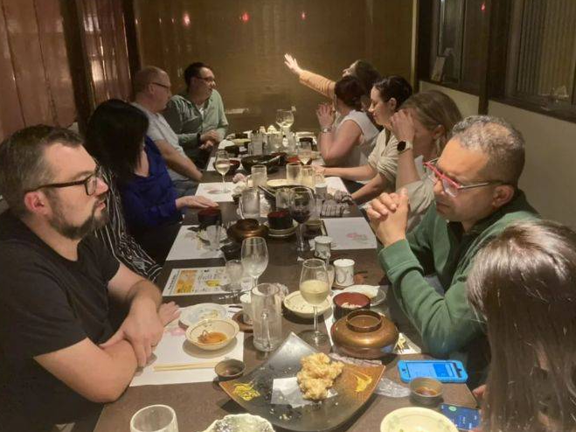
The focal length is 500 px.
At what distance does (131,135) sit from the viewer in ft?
8.53

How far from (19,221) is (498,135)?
56.1 inches

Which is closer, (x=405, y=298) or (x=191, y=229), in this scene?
(x=405, y=298)

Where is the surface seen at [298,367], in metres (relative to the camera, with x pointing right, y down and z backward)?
(0.03, 0.38, -1.25)

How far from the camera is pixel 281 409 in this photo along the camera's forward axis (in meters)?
1.12

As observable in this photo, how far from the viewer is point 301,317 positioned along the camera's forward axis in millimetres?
1527

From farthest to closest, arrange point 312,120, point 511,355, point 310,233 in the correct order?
point 312,120
point 310,233
point 511,355

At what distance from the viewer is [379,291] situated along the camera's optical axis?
5.36 feet

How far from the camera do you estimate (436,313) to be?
4.43ft

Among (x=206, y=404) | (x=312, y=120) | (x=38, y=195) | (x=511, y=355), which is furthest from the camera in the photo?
(x=312, y=120)

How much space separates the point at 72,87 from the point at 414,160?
8.80ft

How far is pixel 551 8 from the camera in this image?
335cm

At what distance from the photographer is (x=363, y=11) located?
6.15 meters

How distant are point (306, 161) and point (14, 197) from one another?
92.3 inches

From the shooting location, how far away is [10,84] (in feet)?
8.79

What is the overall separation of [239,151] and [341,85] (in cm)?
103

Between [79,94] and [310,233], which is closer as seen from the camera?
[310,233]

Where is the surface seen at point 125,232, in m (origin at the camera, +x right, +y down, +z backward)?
(-0.81, 0.08, -2.50)

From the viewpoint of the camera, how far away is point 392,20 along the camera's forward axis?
243 inches

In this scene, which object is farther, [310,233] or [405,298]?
[310,233]

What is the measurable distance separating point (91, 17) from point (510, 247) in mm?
4522

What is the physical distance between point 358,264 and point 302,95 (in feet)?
16.2

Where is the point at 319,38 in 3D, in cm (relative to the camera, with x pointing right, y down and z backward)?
(39, -220, -624)
